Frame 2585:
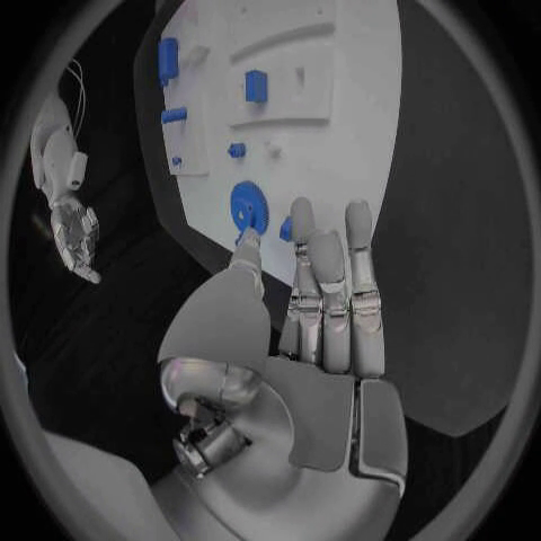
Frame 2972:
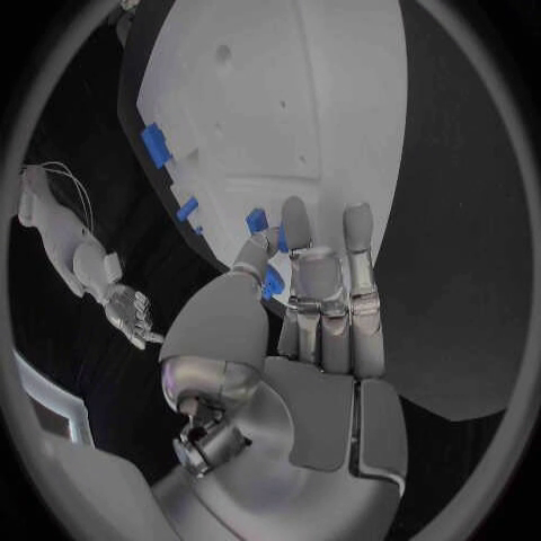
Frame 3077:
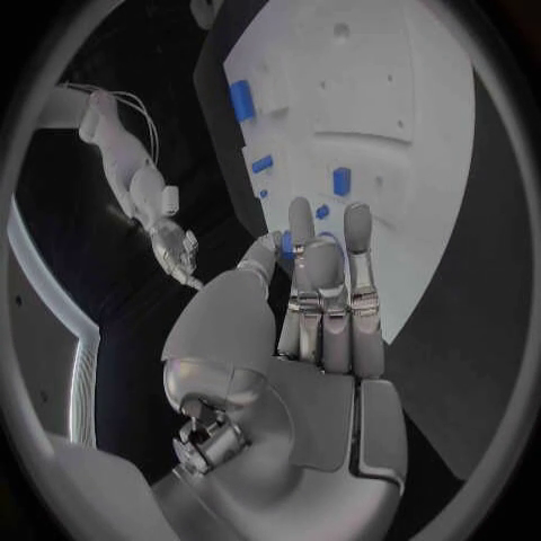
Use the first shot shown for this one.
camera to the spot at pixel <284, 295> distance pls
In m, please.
0.258 m.

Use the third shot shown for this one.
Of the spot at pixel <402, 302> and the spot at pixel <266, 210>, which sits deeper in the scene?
The spot at pixel <266, 210>.

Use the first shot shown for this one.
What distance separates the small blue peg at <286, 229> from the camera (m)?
0.148 m.

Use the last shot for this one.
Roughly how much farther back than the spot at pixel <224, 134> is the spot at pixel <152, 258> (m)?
0.738 m.

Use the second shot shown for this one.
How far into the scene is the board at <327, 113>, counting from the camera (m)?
0.065 m.

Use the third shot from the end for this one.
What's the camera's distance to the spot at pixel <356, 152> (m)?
0.095 m.

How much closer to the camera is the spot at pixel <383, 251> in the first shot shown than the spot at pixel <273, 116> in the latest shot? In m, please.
0.069 m.

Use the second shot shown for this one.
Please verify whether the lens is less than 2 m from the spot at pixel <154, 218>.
Yes.

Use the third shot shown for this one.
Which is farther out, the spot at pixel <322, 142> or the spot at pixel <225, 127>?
The spot at pixel <225, 127>.

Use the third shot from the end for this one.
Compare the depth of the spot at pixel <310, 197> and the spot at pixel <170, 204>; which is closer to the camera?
The spot at pixel <310, 197>.

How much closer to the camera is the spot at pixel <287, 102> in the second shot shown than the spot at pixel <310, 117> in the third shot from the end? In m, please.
0.030 m.

